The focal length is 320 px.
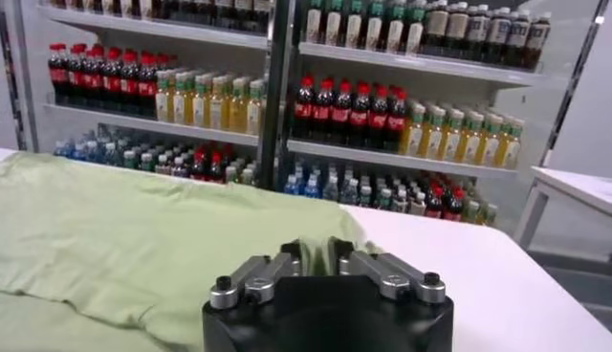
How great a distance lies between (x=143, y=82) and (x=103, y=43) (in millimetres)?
529

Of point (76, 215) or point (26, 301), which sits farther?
point (76, 215)

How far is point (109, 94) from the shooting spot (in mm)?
1251

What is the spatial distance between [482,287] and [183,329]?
31.8 cm

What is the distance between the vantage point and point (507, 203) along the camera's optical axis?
1.28m

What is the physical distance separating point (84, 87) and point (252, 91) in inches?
26.63

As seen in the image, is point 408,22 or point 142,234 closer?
point 142,234

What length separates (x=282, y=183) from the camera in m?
1.28

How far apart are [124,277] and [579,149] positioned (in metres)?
2.19

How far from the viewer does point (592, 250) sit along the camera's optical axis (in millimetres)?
1910

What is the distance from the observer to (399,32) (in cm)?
113.3

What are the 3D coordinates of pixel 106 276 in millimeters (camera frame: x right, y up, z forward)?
(-191, -91, 295)

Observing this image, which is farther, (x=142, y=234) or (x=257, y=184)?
(x=257, y=184)

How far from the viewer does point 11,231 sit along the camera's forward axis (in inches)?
13.50

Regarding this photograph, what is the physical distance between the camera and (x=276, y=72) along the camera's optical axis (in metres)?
1.07

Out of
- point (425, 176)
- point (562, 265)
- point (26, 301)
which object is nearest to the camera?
point (26, 301)

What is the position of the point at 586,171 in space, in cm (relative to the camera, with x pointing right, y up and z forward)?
(154.7, 4.5, 175.4)

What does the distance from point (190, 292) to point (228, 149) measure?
1187mm

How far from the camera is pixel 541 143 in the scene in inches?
43.51

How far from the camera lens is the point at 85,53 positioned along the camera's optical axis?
1.24 metres

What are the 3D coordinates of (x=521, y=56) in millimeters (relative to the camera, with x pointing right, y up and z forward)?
(771, 446, 1142)

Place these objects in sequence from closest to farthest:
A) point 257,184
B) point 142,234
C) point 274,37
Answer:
point 142,234
point 274,37
point 257,184

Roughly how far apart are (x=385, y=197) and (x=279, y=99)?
1.831ft
